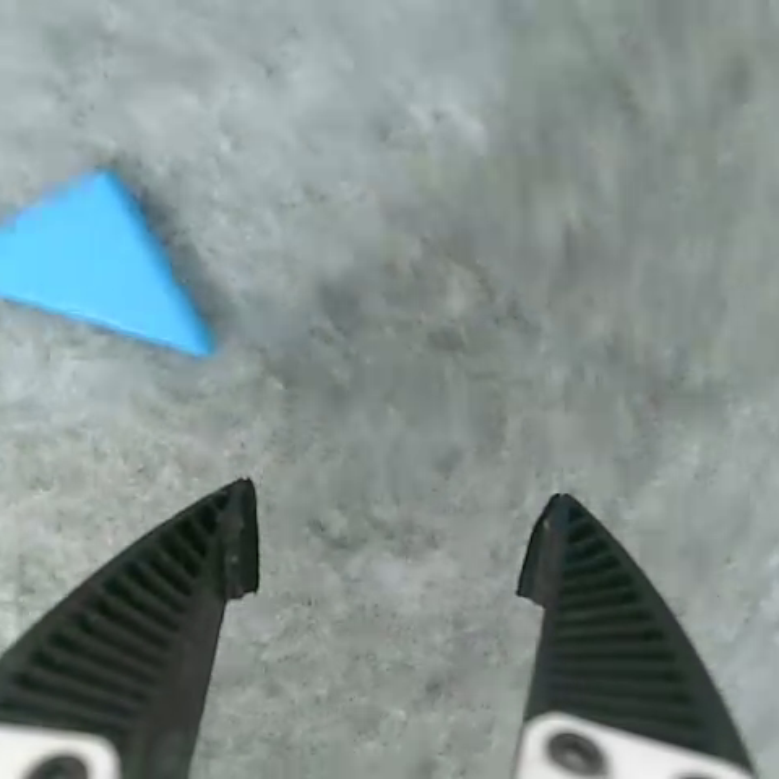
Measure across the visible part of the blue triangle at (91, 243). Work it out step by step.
True size ≈ 2.5 cm
Edges: (70, 316), (113, 173)
Apparent size = √((113 - 70)² + (316 - 173)²) = 149 px
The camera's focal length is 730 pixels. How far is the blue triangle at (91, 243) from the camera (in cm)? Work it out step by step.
Depth = focal length × true size / apparent size = 730 × 2.5 / 149 = 12.2 cm
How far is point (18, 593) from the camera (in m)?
0.148
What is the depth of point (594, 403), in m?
0.142
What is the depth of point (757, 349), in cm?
14.0
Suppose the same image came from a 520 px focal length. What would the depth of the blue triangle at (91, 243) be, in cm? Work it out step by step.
Depth = focal length × true size / apparent size = 520 × 2.5 / 149 = 8.7 cm
